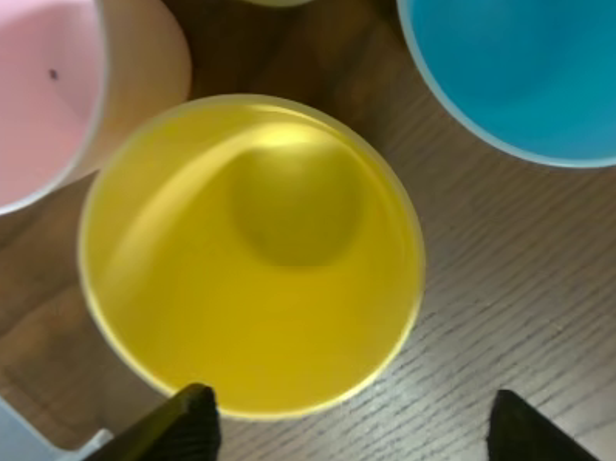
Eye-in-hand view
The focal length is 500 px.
By how much, and which way, is the pink cup at (x=22, y=61) off to the side of the gripper? Measure in meters. Answer: 0.112 to the left
I need the approach-axis distance from the fingertips to the pink cup at (x=22, y=61). Measure in meters. Digits only. Answer: 0.109
From what the wrist cam shows, up or down to be dead-on the pink cup at (x=22, y=61)? Answer: up
